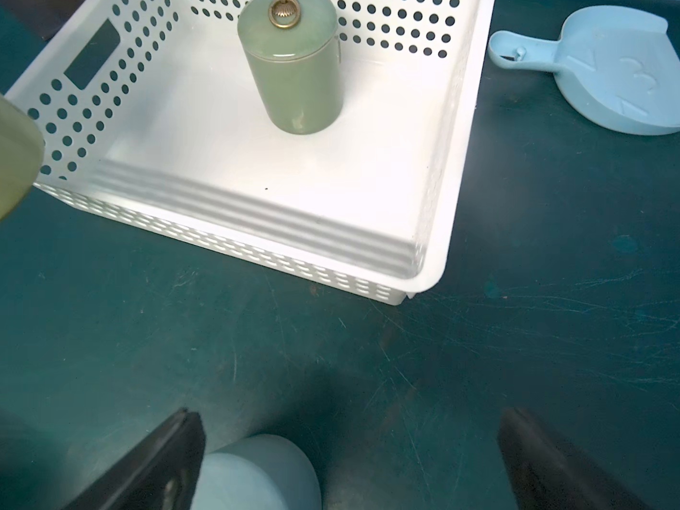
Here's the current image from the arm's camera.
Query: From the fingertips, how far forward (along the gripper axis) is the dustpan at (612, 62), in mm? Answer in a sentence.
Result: Projected onto the approach axis, the distance from the fingertips to the dustpan at (612, 62) comes to 320 millimeters.
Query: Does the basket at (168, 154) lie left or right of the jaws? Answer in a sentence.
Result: The basket at (168, 154) lies to the gripper's left.
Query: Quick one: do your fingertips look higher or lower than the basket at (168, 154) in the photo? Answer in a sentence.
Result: The fingertips are lower in the photo.
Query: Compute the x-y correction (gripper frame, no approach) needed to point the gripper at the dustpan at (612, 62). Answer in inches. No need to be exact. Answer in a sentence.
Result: To line the gripper up with the dustpan at (612, 62) in its own frame, it should move 11 inches to the right and 4 inches up.
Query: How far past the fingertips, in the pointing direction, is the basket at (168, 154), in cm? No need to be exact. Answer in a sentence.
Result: The forward distance from the fingertips along the gripper's pointing direction to the basket at (168, 154) is 26 centimeters.
